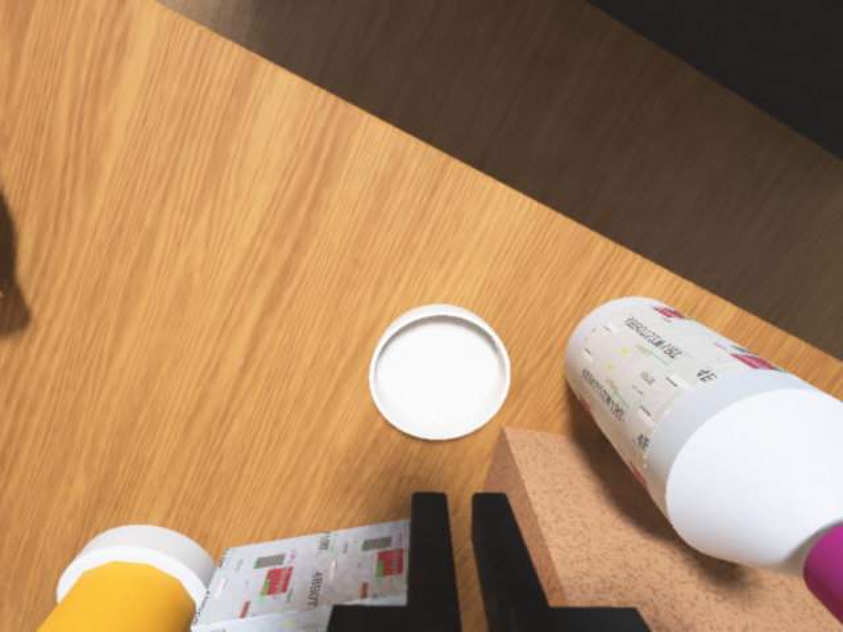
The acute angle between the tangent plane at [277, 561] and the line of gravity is 0 degrees.
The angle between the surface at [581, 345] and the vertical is 0 degrees.
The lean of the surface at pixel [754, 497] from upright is 35 degrees.
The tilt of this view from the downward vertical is 18 degrees.
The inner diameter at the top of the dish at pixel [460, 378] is 69 millimeters.
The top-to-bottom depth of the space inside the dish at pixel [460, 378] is 16 millimeters.
